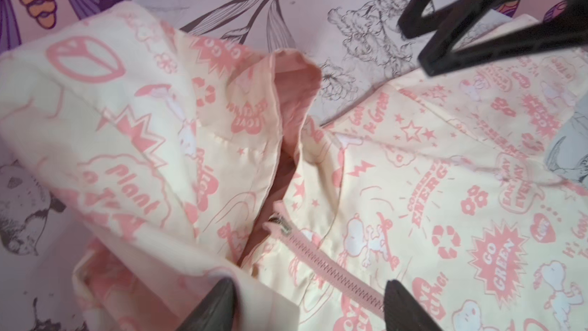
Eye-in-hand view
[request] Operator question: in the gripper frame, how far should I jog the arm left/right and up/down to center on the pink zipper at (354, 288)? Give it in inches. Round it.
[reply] right: 1 inch; down: 3 inches
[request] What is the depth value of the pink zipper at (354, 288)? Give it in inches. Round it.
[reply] approx. 7 inches
